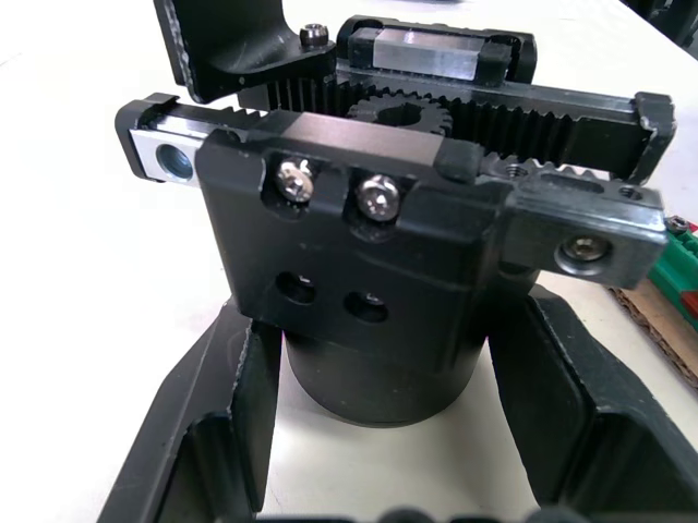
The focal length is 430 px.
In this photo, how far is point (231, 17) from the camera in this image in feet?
0.211

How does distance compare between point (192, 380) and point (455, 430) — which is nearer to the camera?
point (192, 380)

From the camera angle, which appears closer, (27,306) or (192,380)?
(192,380)

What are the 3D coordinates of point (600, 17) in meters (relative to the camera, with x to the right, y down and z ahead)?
(0.177, -0.172, 0.304)

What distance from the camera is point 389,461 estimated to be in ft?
0.295

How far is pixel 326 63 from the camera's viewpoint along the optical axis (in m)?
0.076

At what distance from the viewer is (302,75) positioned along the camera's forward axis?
0.245 ft

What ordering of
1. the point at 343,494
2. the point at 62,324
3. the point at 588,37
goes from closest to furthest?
the point at 343,494 → the point at 62,324 → the point at 588,37

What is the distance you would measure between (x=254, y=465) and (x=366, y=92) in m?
0.064

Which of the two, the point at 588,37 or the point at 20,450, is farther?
the point at 588,37

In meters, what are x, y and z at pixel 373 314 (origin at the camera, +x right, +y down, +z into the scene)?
(0.003, 0.007, 0.058)

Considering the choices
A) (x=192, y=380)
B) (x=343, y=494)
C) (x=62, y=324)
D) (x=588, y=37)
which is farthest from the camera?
(x=588, y=37)

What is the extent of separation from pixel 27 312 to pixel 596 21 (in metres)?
0.364

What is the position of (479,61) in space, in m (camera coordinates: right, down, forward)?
(0.022, -0.034, 0.073)

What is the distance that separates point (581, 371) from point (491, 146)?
37mm

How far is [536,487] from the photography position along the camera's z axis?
68 millimetres

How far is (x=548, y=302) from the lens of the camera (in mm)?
71

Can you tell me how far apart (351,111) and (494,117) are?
23 mm

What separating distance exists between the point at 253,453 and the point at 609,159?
0.071 m

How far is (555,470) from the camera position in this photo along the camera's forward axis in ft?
0.206

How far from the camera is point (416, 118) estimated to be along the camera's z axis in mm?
72

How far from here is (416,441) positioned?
0.303 ft

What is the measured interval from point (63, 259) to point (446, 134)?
122mm
